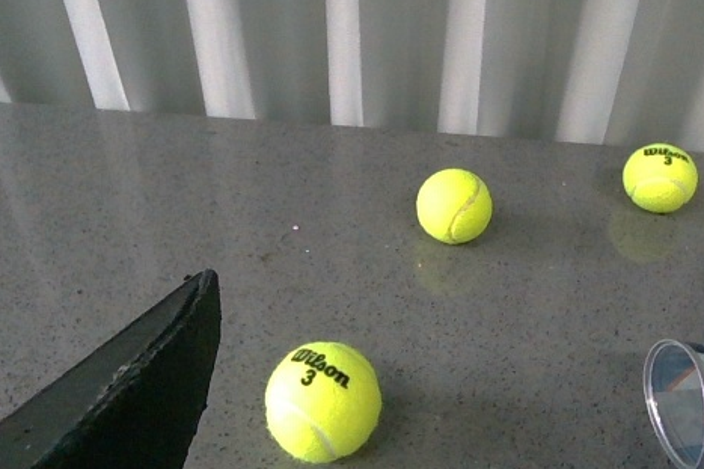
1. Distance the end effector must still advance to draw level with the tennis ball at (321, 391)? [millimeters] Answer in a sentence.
The axial distance from the jaws to the tennis ball at (321, 391) is 149 millimetres.
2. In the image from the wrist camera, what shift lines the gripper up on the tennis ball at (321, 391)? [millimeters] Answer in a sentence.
In the plane normal to the approach direction, the tool must move to align with the tennis ball at (321, 391) by 55 millimetres left and 203 millimetres down.
